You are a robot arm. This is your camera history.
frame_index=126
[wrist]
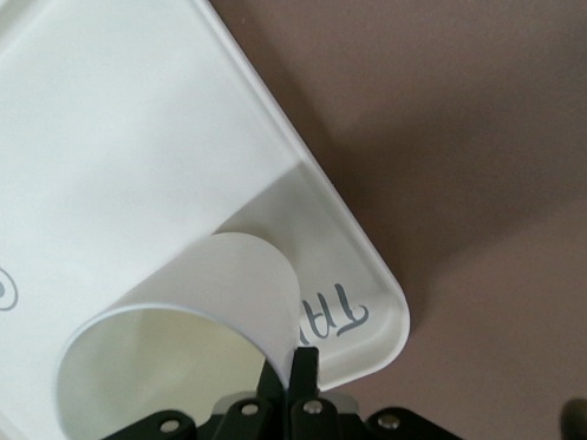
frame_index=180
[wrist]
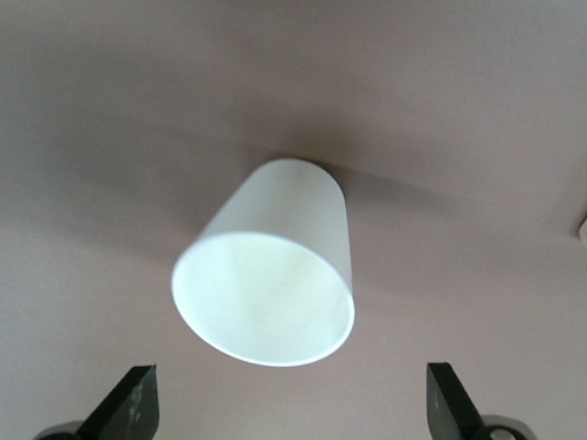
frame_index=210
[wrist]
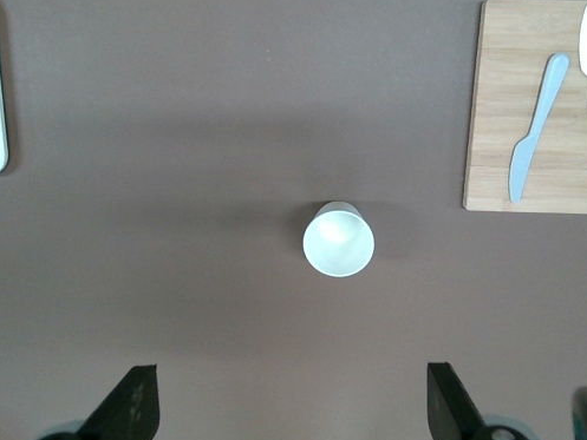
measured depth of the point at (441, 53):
19.8 in
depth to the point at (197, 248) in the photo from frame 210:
23.5 in
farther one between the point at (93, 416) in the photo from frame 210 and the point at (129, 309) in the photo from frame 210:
The point at (129, 309) in the photo from frame 210
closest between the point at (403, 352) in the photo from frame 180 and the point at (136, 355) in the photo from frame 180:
The point at (403, 352) in the photo from frame 180
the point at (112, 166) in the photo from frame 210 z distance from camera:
22.7 in
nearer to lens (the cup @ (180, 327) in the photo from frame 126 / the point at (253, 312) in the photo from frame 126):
The point at (253, 312) in the photo from frame 126
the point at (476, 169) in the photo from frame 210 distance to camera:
20.6 in
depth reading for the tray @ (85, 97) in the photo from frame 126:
8.0 in
